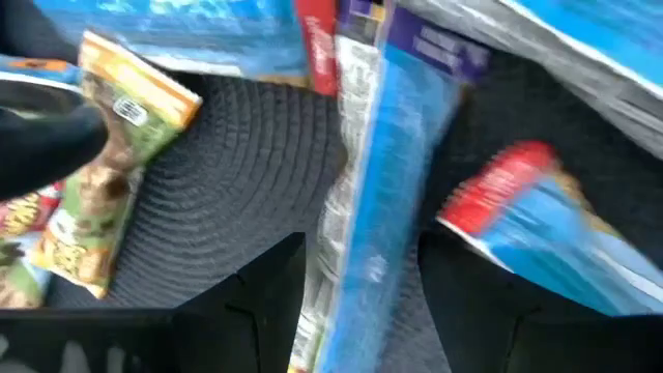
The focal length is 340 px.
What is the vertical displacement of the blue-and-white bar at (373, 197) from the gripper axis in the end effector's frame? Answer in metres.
Go 0.020 m up.
